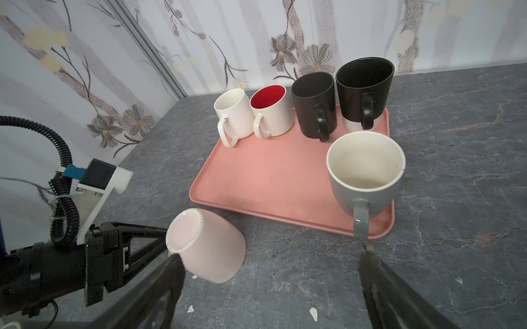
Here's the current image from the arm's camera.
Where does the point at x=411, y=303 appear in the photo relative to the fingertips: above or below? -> In the photo, the point at x=411, y=303 is below the fingertips.
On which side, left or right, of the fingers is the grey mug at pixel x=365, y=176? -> Right, that's it.
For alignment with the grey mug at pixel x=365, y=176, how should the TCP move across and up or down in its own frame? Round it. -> It's 14 cm right and 5 cm down.
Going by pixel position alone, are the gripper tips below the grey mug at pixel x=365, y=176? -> Yes.
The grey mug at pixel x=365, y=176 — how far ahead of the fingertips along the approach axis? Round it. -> 16 cm forward.
